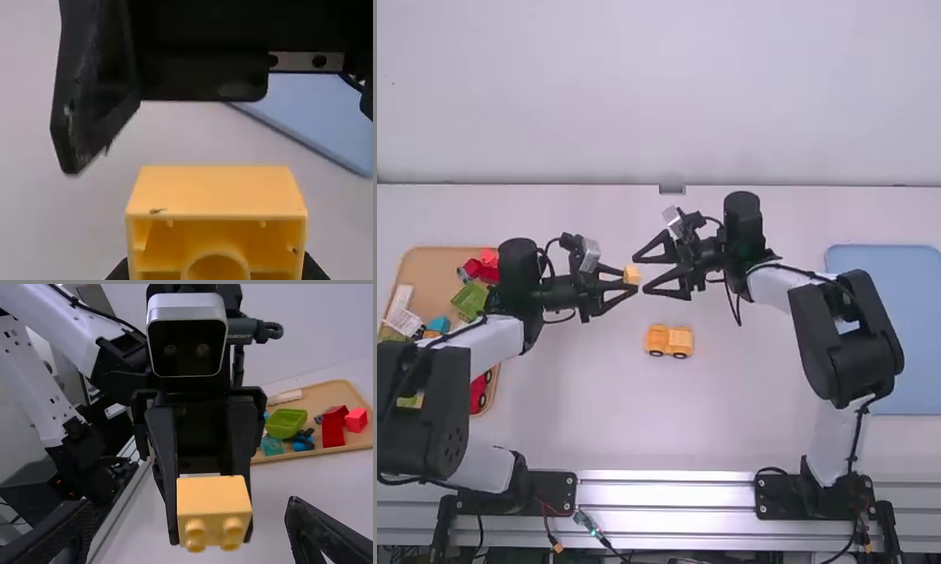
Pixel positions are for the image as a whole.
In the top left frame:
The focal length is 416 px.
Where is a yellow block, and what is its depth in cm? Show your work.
Pixel: (217, 192)
Endpoints: (128, 271), (302, 271)
Size in pixels = 302 - 128 = 174 px
True size ~ 3.2 cm
Distance from the camera = focal length * true size / size in pixels = 416 * 3.2 / 174 = 7.7 cm
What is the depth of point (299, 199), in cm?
7.9
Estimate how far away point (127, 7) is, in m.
0.139
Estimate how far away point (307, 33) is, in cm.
15.4
